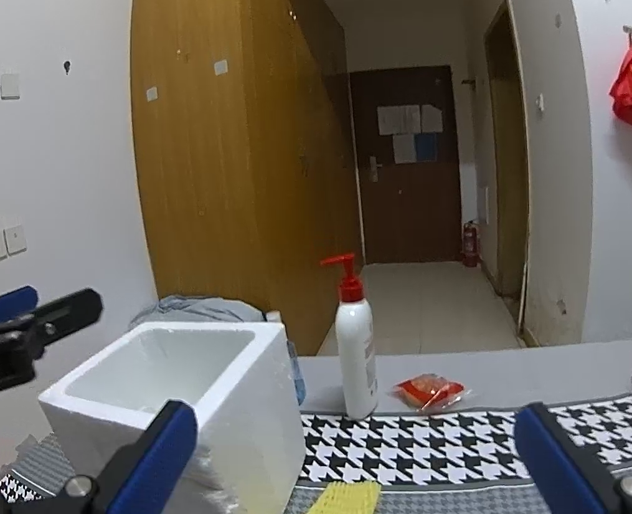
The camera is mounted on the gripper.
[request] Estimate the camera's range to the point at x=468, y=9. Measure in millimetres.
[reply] approximately 2730 millimetres
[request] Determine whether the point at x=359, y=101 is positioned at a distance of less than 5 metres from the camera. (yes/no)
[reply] yes
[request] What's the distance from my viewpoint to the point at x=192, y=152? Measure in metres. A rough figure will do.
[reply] approximately 1.52 metres
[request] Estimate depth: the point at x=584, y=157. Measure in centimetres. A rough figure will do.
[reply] approximately 110 centimetres
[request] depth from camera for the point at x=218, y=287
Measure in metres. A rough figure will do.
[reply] approximately 1.64 metres
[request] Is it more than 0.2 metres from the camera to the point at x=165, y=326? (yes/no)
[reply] yes
